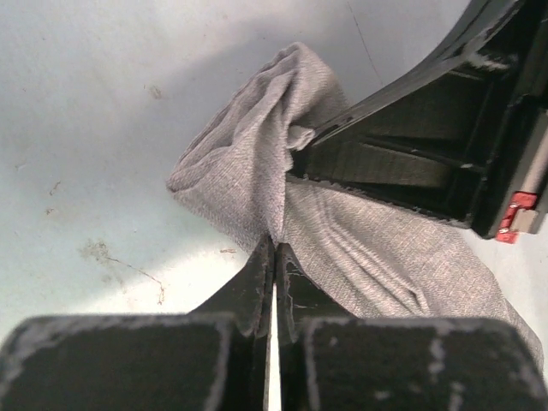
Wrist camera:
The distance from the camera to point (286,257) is 12.2cm.
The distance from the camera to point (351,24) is 19.1cm.
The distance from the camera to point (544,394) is 3.0cm.
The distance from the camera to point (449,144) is 14.6cm.
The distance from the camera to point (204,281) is 17.4cm.
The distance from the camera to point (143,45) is 15.3cm.
